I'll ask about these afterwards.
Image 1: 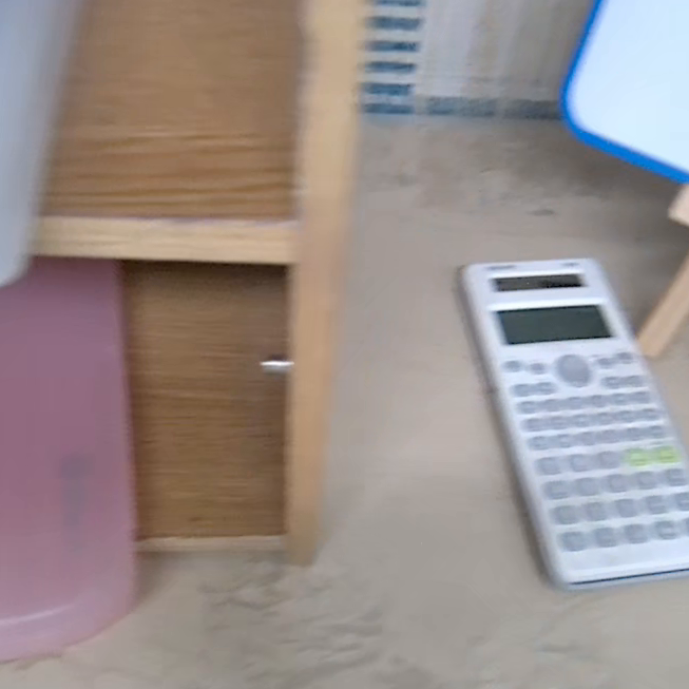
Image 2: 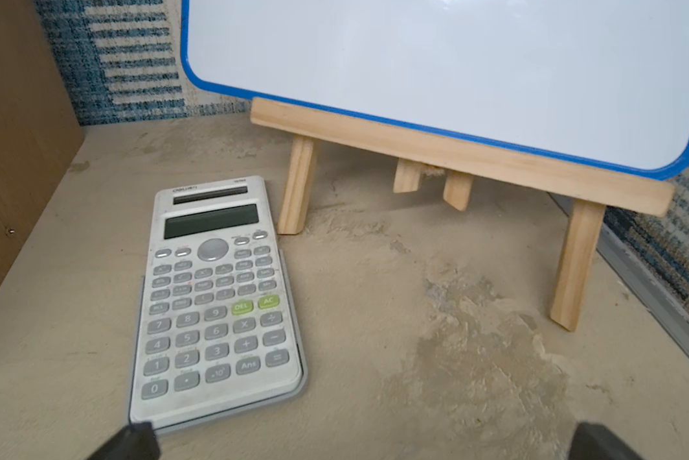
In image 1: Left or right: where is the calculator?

right

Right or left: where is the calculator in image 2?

left

